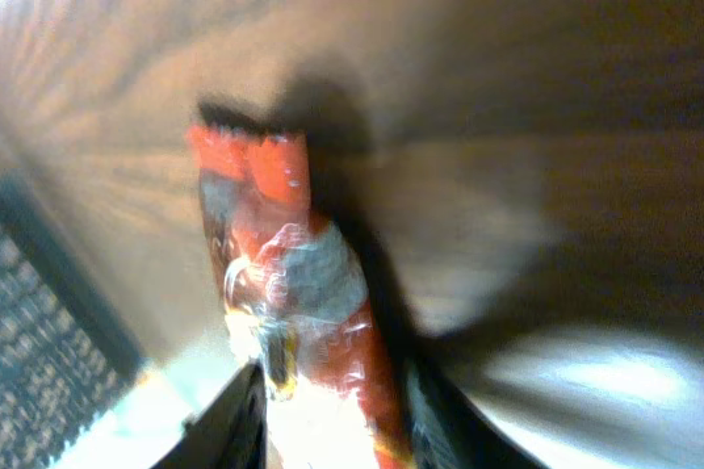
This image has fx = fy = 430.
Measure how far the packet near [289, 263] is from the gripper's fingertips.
Approx. 0.031 m.
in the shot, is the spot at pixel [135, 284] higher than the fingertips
Yes.
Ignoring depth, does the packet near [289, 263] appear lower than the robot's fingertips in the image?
No.
